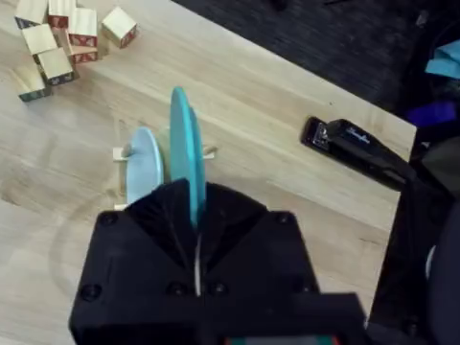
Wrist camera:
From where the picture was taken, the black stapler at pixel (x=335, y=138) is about 45.9 cm away.
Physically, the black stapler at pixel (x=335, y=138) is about 18.3 cm in length.
